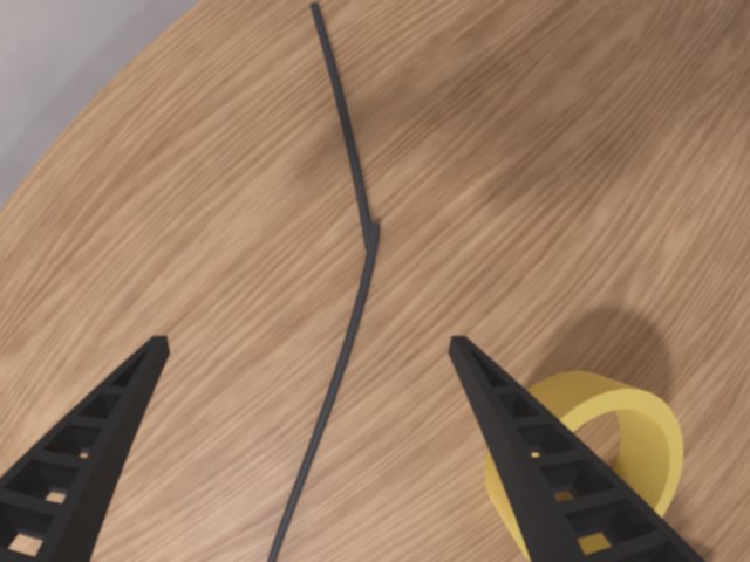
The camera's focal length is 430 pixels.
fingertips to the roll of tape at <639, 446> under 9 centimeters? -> nope
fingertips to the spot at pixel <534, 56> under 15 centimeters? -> nope
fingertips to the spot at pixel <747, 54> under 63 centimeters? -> yep
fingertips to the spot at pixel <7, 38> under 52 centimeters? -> yep
